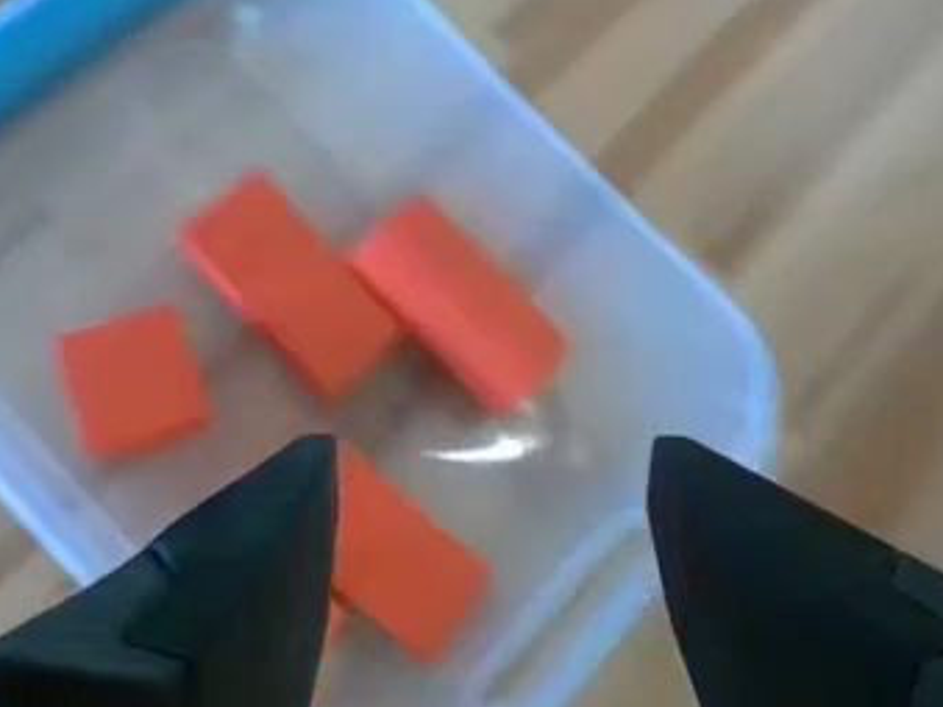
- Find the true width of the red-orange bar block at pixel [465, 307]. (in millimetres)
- approximately 29 mm
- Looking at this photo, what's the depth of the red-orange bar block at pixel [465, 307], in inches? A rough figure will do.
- approximately 10 in
